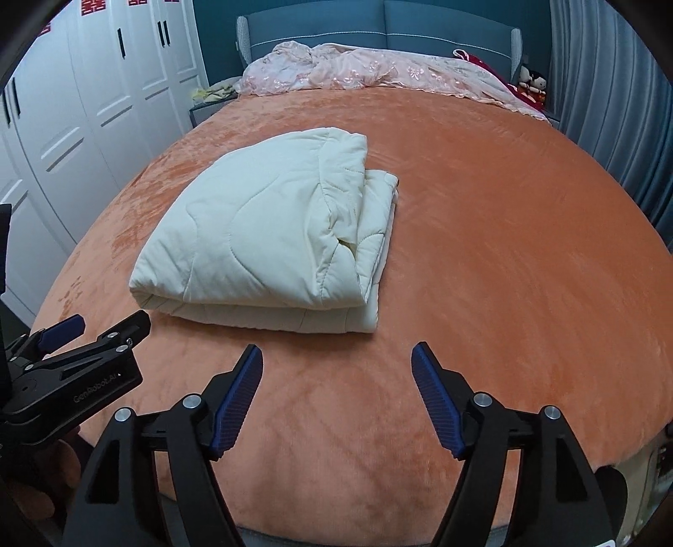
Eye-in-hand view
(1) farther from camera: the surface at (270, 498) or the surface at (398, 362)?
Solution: From the camera's viewpoint, the farther of the surface at (270, 498) and the surface at (398, 362) is the surface at (398, 362).
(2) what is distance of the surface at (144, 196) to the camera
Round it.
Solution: The depth of the surface at (144, 196) is 47cm.
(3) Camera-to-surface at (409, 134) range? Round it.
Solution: The surface at (409, 134) sits 57cm from the camera.
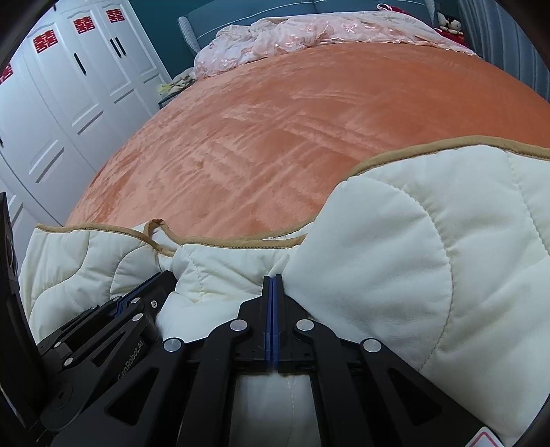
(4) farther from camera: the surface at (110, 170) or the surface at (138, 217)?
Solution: From the camera's viewpoint, the farther of the surface at (110, 170) and the surface at (138, 217) is the surface at (110, 170).
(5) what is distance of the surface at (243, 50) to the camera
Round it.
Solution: The depth of the surface at (243, 50) is 85cm.
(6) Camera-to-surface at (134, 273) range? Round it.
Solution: The surface at (134, 273) sits 14cm from the camera.
